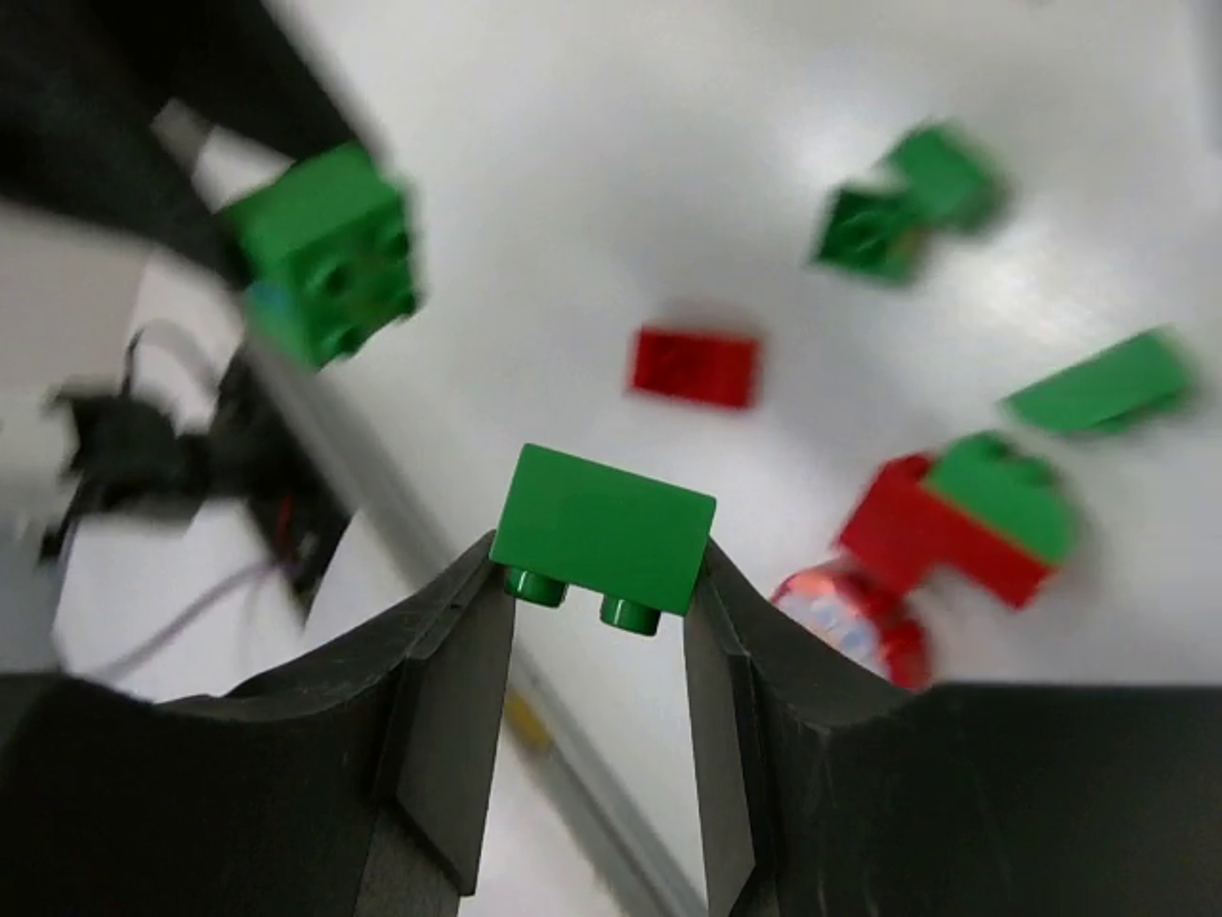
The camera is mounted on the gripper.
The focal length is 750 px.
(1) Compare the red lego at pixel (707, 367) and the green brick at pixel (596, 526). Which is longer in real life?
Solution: the red lego
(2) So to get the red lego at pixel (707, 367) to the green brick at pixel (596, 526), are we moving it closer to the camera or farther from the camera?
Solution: closer
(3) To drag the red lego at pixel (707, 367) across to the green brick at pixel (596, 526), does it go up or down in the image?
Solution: down
